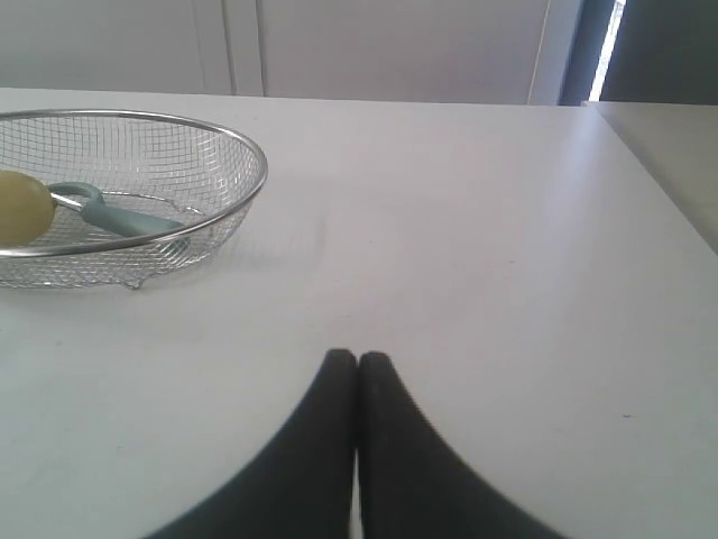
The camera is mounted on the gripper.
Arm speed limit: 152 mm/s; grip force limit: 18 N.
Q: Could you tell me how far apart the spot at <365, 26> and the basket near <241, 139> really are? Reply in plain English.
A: Straight-line distance, the spot at <365, 26> to the basket near <241, 139>: 54.8 centimeters.
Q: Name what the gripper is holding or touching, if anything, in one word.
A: Nothing
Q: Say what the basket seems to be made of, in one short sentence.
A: It seems to be made of metal wire mesh.
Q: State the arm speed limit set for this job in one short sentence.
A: The arm speed limit is 152 mm/s.
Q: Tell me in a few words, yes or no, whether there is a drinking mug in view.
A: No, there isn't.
